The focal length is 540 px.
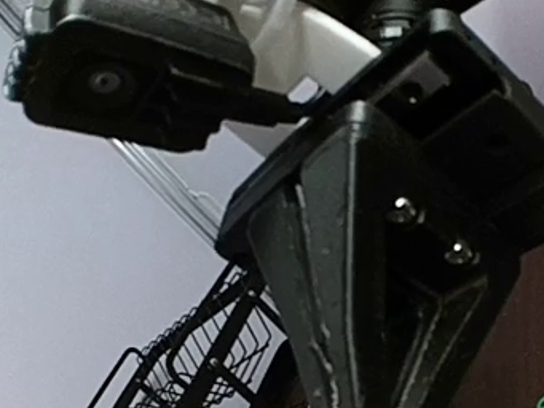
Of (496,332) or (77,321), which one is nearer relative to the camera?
(496,332)

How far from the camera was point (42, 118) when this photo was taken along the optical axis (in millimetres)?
118

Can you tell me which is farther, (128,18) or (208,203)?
(208,203)

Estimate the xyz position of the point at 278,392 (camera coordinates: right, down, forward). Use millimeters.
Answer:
(5, 304, 832)

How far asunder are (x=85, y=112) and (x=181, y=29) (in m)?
0.03

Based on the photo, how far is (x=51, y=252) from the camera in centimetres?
77.6

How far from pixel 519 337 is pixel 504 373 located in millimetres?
52

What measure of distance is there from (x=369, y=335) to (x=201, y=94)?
0.214ft

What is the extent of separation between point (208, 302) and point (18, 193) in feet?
1.29

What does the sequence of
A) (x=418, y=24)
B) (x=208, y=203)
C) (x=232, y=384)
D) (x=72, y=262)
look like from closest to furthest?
(x=418, y=24) < (x=232, y=384) < (x=72, y=262) < (x=208, y=203)

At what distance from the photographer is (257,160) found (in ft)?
2.94

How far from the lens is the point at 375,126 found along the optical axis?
0.408 feet

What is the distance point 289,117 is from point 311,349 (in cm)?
6.4

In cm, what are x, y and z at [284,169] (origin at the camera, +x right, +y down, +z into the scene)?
(0.3, -0.9, 14.3)

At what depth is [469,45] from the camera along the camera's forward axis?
0.12m

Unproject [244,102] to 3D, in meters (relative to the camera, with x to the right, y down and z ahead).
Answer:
(-0.007, -0.024, 0.127)

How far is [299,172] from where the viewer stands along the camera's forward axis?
13.8cm

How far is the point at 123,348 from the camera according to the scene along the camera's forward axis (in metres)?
0.77

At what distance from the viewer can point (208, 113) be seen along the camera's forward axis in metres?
0.13

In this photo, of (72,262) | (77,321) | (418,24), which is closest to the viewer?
(418,24)

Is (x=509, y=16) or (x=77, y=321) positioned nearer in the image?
(x=509, y=16)

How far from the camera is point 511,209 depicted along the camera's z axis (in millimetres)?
132
